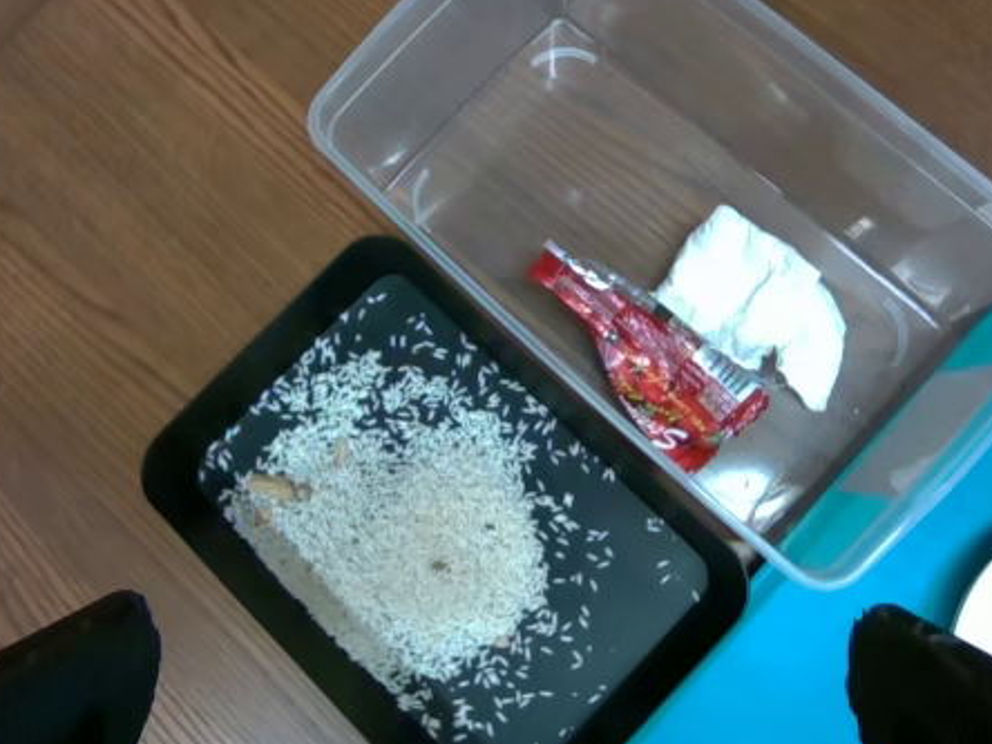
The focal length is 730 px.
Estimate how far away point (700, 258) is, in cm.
37.7
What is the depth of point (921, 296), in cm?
39.4
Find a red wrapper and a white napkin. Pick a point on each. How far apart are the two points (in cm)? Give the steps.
Red wrapper: pixel (695, 398), depth ~ 36.2 cm
White napkin: pixel (745, 289), depth ~ 37.1 cm
Difference in the image plane ~ 6.2 cm
Depth difference = 37.1 - 36.2 = 0.9 cm
Distance = sqrt(difference in the image plane**2 + depth difference**2) = sqrt(6.2**2 + 0.9**2) = 6.3 cm
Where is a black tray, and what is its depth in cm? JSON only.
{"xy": [378, 260], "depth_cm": 41.6}
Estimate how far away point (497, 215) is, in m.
0.42
